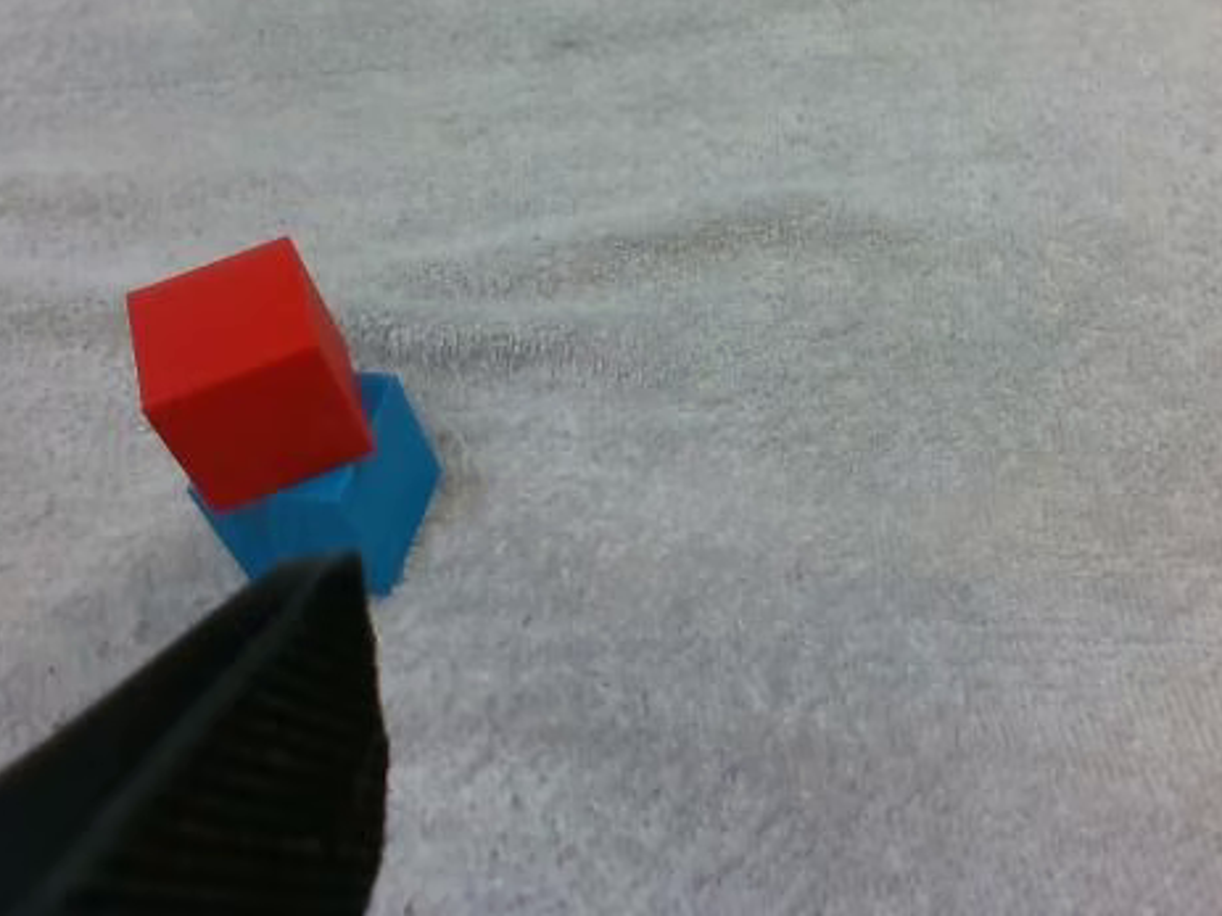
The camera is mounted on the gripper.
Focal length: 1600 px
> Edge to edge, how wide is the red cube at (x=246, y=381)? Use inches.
About 1.7 in, judging by the image.
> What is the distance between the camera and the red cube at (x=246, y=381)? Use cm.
Maybe 34.6 cm.
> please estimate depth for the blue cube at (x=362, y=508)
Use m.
0.378 m.
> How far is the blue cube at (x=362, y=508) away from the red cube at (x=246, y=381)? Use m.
They're about 0.048 m apart.
